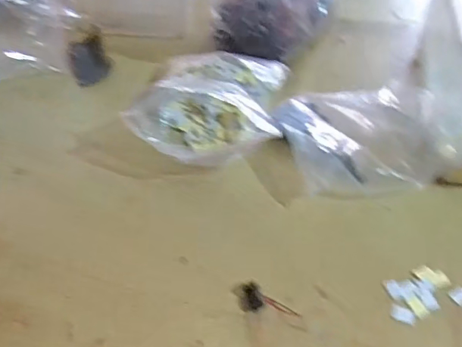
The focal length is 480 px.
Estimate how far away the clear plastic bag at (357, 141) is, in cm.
46.1
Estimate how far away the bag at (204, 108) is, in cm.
48.9
